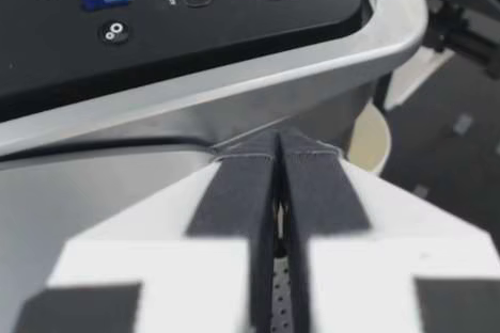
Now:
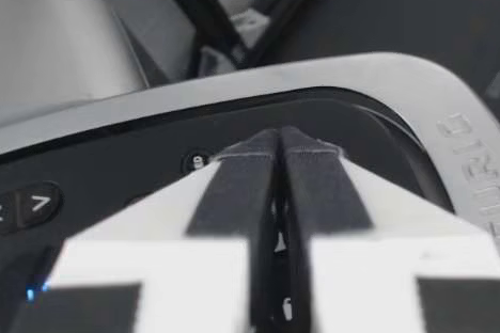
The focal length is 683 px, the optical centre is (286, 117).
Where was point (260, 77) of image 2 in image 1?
out of view
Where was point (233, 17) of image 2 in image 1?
hidden
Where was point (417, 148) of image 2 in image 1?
out of view
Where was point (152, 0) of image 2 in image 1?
out of view
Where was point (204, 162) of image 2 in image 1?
out of view
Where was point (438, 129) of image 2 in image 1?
out of view
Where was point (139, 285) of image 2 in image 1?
on the gripper
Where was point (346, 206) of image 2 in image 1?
on the gripper
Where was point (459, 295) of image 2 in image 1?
on the gripper
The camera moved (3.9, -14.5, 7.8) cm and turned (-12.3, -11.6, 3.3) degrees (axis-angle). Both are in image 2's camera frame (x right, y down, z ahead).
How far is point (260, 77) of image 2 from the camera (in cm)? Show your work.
Same point in image 1: out of view, so can't triangulate
Estimated depth ~ 18.3 cm
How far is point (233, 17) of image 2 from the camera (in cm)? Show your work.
Same point in image 1: hidden, so can't triangulate
Estimated depth ~ 46.4 cm
